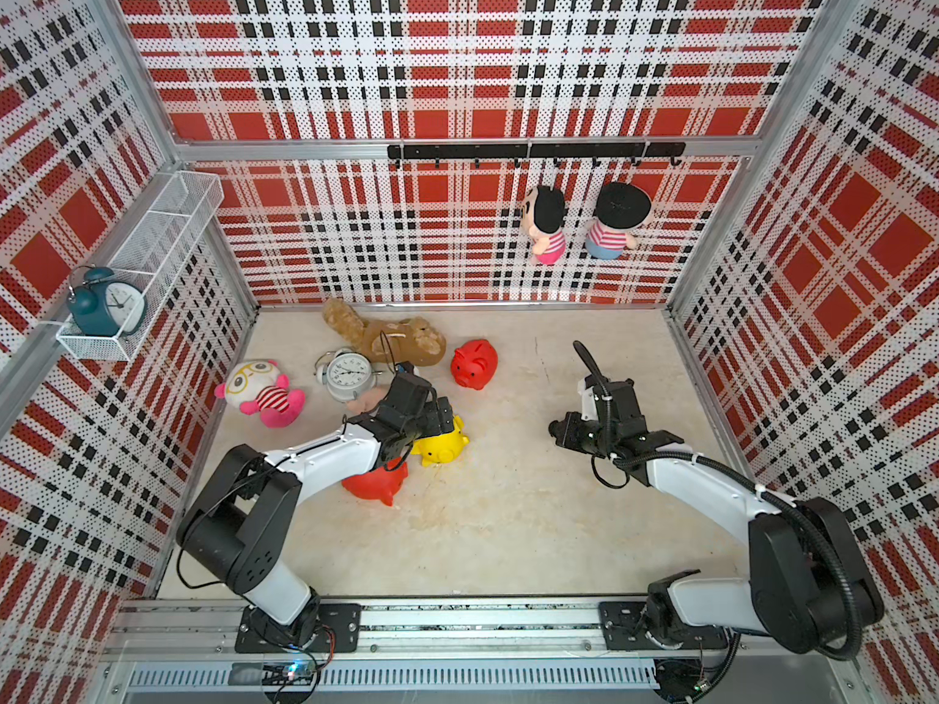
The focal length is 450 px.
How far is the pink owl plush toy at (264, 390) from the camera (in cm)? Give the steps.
Endpoints: (249, 415), (279, 364)
Physical size ≈ 13.8 cm
Apparent size = √((279 - 249)² + (415 - 364)²) = 59 px
Distance = focal length · physical size / apparent size = 450 · 13.8 / 59 = 105.3 cm
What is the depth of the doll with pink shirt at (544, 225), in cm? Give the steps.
Endpoints: (542, 186), (545, 264)
Physical size ≈ 16.9 cm
Apparent size = √((545 - 542)² + (264 - 186)²) = 78 px
Distance = focal length · physical size / apparent size = 450 · 16.9 / 78 = 97.5 cm
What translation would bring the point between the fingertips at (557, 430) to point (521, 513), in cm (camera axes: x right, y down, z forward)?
-7.8, 15.7, -3.3
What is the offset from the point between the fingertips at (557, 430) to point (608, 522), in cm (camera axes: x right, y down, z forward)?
8.8, 16.9, -4.6
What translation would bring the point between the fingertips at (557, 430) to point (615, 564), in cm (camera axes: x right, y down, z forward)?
8.6, 23.1, -8.8
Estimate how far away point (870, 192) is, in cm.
69.8
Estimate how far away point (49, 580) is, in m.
0.638
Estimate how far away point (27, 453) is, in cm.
60.9
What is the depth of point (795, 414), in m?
0.860
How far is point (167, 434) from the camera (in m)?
0.915
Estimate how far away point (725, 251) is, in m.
1.078
